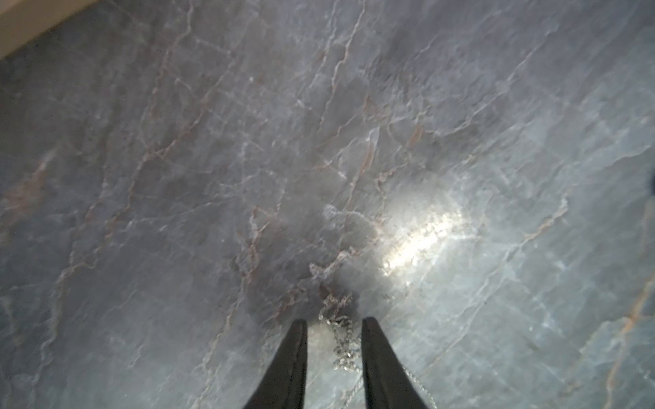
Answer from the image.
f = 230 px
How far off is pixel (166, 155) from whoever took this picture?
[A] 0.093 m
[B] 0.166 m
Answer: A
Answer this for the image: pixel (171, 366) closer to the camera than pixel (211, 25)?
[A] Yes
[B] No
Answer: B
I want to know how far pixel (82, 296) is from the camera.
[A] 0.203 m
[B] 0.101 m
Answer: B
How far into the scene is pixel (469, 237), counting from the camera?
[A] 0.042 m
[B] 0.065 m
[C] 0.027 m
[D] 0.101 m
Answer: D
Distance from camera to pixel (146, 370): does it exceed 0.05 m?
[A] No
[B] Yes
Answer: B
Pixel (166, 155) from pixel (171, 366), distance?
[A] 0.359 m
[B] 0.181 m
[C] 0.091 m
Answer: C
